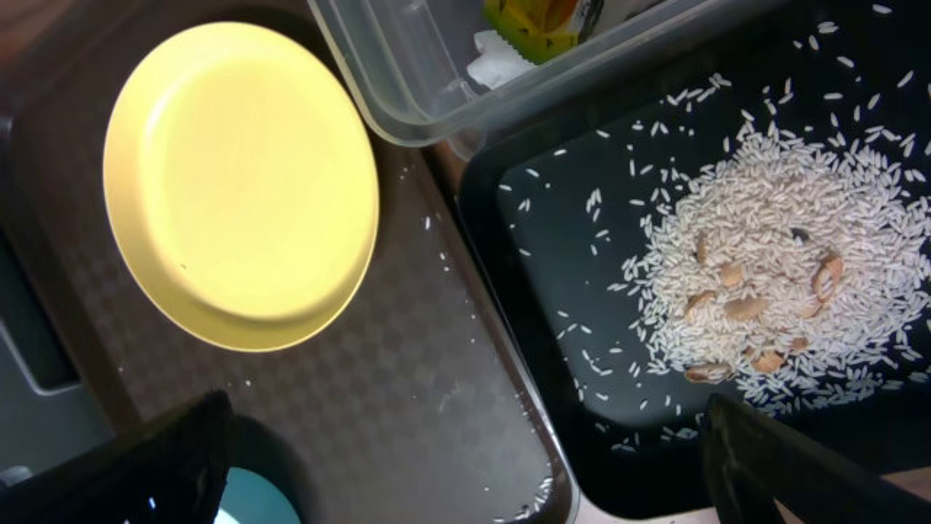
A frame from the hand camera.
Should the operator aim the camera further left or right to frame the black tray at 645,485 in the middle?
right
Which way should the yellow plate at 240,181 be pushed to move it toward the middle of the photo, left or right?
right
